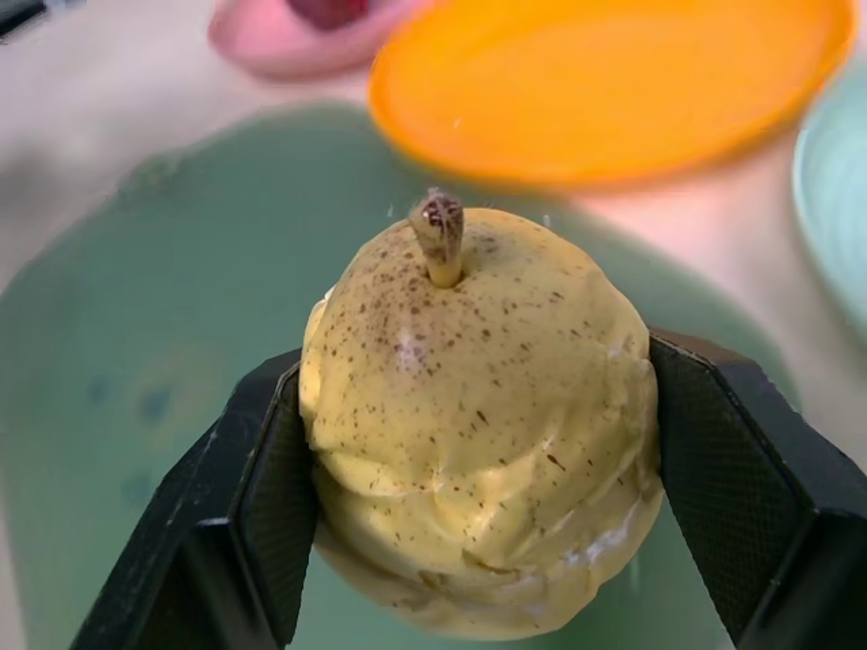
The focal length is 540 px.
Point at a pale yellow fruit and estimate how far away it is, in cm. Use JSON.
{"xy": [480, 412], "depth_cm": 6.6}
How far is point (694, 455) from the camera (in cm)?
7.4
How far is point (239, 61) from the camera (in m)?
0.363
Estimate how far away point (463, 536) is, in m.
0.066
